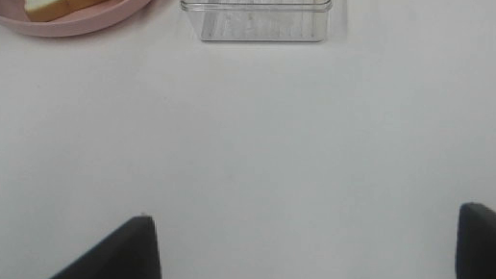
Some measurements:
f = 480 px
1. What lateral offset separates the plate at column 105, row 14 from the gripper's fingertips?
left 17.1 cm
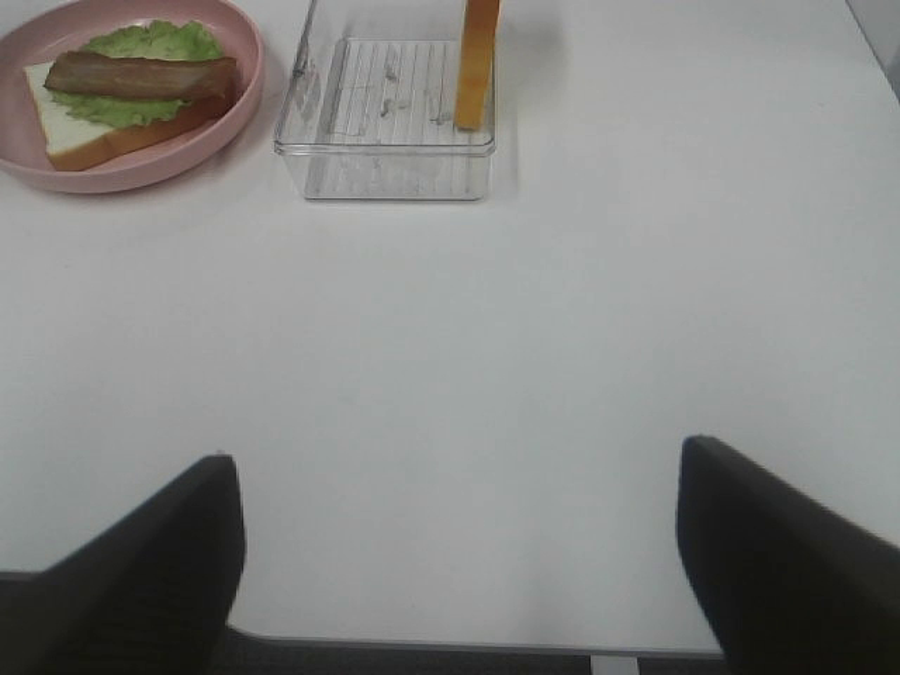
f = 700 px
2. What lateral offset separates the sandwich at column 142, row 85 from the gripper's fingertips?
left 19.2 cm
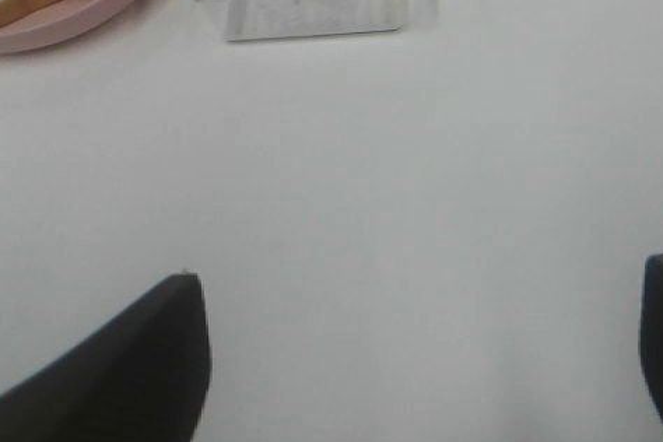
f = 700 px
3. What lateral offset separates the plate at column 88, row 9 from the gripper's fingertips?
left 19.5 cm
